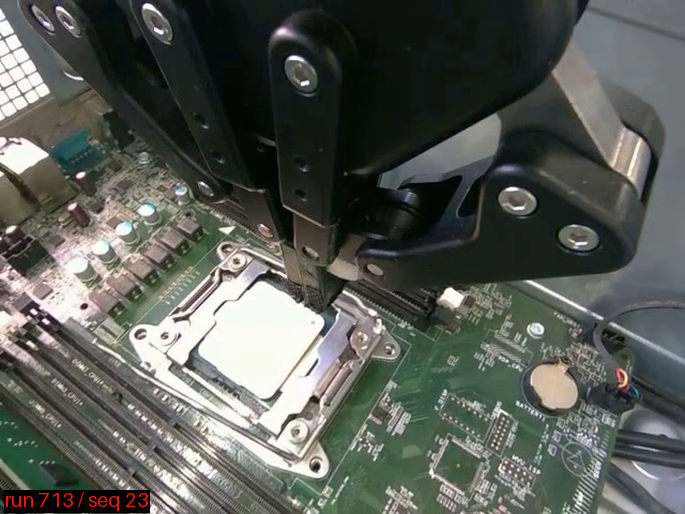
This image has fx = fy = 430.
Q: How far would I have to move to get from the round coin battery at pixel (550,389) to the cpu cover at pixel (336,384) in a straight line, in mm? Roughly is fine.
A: Around 89 millimeters, point to point.
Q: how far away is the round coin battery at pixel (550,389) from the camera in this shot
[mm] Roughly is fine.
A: Roughly 175 millimeters.
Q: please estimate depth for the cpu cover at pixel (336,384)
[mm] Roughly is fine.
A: It's about 171 millimeters away.
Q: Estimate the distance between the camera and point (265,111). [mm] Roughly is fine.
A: Somewhere near 84 millimeters.
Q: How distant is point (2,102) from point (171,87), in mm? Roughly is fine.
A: Somewhere around 184 millimeters.
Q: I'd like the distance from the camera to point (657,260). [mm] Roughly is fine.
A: 158 millimeters from the camera.
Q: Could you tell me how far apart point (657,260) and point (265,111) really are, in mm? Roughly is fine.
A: About 156 millimeters, straight-line.
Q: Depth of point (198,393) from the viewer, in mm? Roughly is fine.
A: Roughly 171 millimeters.
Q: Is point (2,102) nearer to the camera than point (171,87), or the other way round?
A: The closer one is point (171,87).
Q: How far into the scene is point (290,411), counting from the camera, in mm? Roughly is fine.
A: Estimated at 163 millimeters.
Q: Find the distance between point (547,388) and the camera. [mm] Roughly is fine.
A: That's 175 millimeters.
